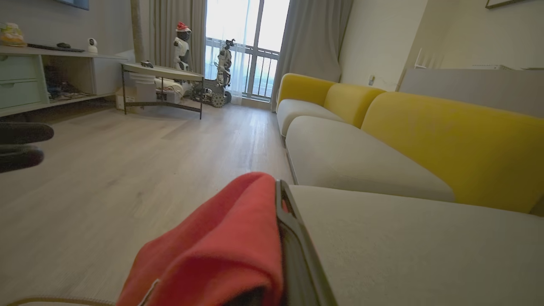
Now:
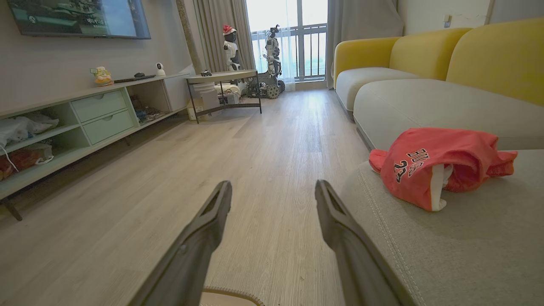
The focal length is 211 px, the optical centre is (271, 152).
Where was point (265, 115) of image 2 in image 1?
[204, 122]
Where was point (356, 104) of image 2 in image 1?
[289, 132]
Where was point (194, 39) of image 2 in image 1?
[143, 25]
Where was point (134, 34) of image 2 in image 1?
[71, 1]
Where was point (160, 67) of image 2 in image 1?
[92, 43]
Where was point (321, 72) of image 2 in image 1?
[267, 94]
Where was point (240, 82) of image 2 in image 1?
[185, 82]
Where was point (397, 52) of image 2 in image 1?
[331, 95]
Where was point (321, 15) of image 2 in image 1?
[275, 43]
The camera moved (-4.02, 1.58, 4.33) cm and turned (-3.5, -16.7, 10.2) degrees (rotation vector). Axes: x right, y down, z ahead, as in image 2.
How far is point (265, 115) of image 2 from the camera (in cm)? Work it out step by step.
Match in image 1: (204, 122)
Lens distortion: small
Corrected for the turn = (204, 122) rotated by (3.5, 16.7, -10.2) degrees = (262, 117)
Parallax in x = 262 - 265 = -3 px, too small to triangulate
Estimated depth ≈ 234.1 cm
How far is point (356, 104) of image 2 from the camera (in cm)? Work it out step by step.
Match in image 1: (289, 132)
Lens distortion: small
Corrected for the turn = (289, 132) rotated by (3.5, 16.7, -10.2) degrees = (349, 108)
Parallax in x = 349 - 356 = -7 px, too small to triangulate
Estimated depth ≈ 154.0 cm
